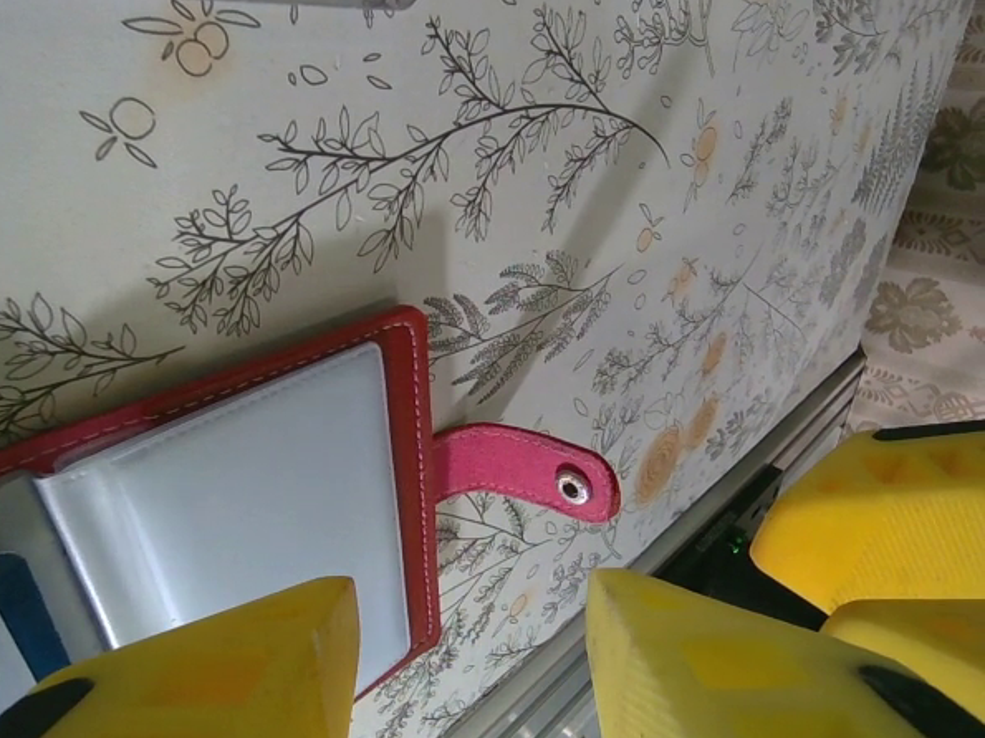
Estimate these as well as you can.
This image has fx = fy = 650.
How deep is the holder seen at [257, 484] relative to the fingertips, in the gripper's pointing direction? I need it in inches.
Approximately 1.1 in.

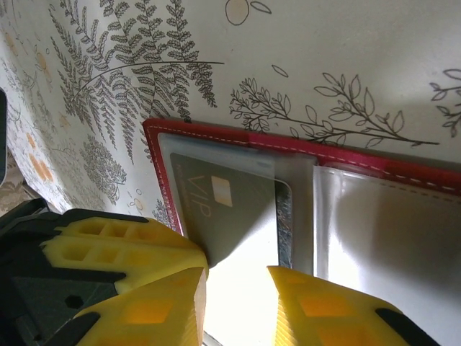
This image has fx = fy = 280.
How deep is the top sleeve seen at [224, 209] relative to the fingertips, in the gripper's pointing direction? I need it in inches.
Approximately 0.9 in.

